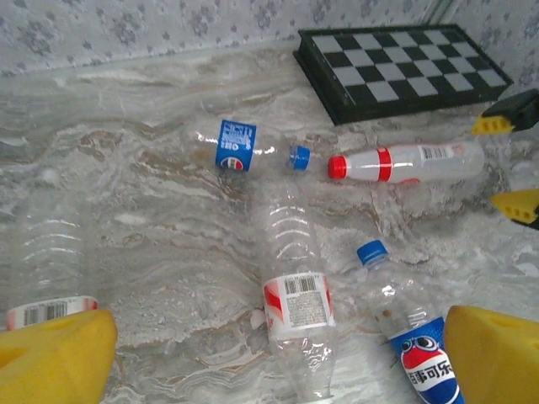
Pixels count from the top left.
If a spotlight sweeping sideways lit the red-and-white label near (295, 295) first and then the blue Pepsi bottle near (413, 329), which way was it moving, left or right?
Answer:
Right.
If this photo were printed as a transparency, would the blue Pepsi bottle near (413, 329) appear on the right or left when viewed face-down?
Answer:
Left.
